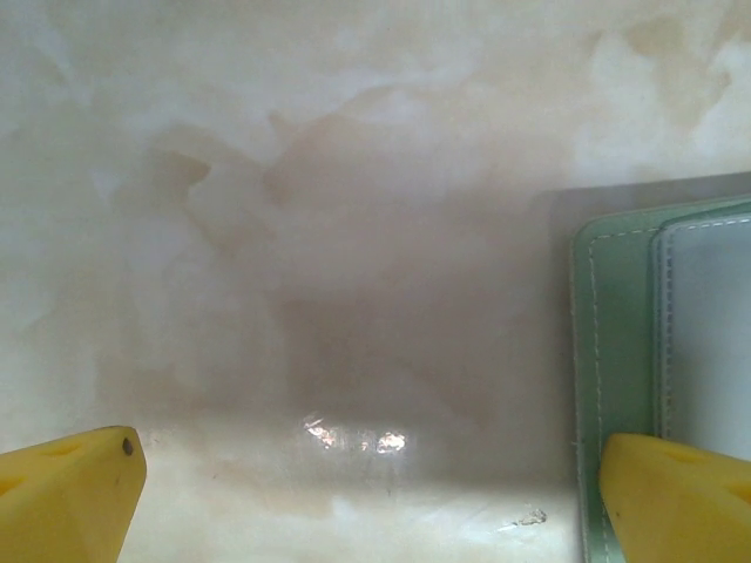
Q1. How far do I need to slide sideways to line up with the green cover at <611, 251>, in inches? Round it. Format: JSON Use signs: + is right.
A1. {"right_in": 2}

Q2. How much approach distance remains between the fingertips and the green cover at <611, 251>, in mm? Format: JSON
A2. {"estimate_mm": 15}

